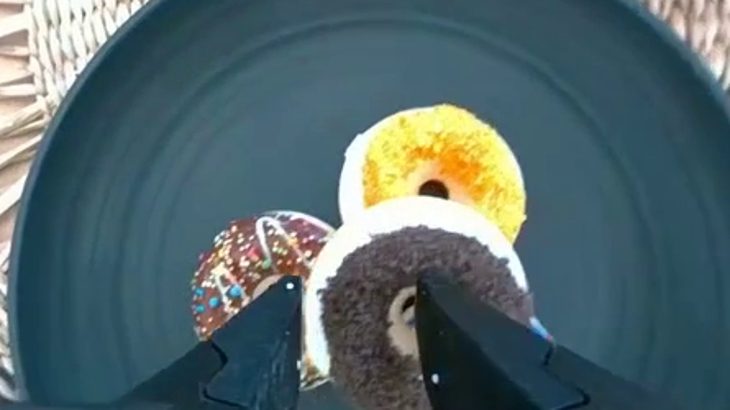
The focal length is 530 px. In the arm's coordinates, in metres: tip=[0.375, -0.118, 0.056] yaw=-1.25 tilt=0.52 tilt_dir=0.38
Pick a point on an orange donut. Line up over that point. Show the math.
Orange donut: at (430, 171)
Going straight down, the gripper lands at: (344, 301)
Offset right in the image ≈ 0.025 m
Offset up in the image ≈ 0.033 m
Image right, in the arm's axes = (cos(yaw), sin(yaw)) = (cos(-1.25), sin(-1.25)) = (0.315, -0.949)
Image up, in the arm's axes = (-sin(yaw), cos(yaw)) = (0.949, 0.315)
Move = offset right × image right + offset up × image up = 0.025 × (0.315, -0.949) + 0.033 × (0.949, 0.315) = (0.039, -0.013) m
Goal = tip + move = (0.375, -0.118) + (0.039, -0.013) = (0.414, -0.131) m
Distance to move = √(0.039² + (-0.013)²) = 0.041 m
Lined up before moving (within 0.02 m)? 0.041 ≥ 0.02, so no
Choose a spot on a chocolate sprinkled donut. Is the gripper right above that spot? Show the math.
Chocolate sprinkled donut: at (241, 261)
Going straight down, the gripper lands at: (344, 301)
Offset right in the image ≈ -0.024 m
Offset up in the image ≈ 0.010 m
Image right, in the arm's axes = (cos(yaw), sin(yaw)) = (cos(-1.25), sin(-1.25)) = (0.315, -0.949)
Image up, in the arm's axes = (-sin(yaw), cos(yaw)) = (0.949, 0.315)
Move = offset right × image right + offset up × image up = -0.024 × (0.315, -0.949) + 0.010 × (0.949, 0.315) = (0.002, 0.026) m
Goal = tip + move = (0.375, -0.118) + (0.002, 0.026) = (0.377, -0.092) m
Distance to move = √(0.002² + 0.026²) = 0.026 m
Lined up (within 0.02 m)? 0.026 ≥ 0.02, so no
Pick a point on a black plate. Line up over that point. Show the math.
Black plate: at (143, 154)
Going straight down, the gripper lands at: (344, 301)
Offset right in the image ≈ -0.056 m
Offset up in the image ≈ 0.042 m
Image right, in the arm's axes = (cos(yaw), sin(yaw)) = (cos(-1.25), sin(-1.25)) = (0.315, -0.949)
Image up, in the arm's axes = (-sin(yaw), cos(yaw)) = (0.949, 0.315)
Move = offset right × image right + offset up × image up = -0.056 × (0.315, -0.949) + 0.042 × (0.949, 0.315) = (0.022, 0.066) m
Goal = tip + move = (0.375, -0.118) + (0.022, 0.066) = (0.397, -0.052) m
Distance to move = √(0.022² + 0.066²) = 0.070 m
Lined up before moving (within 0.02 m)? 0.070 ≥ 0.02, so no
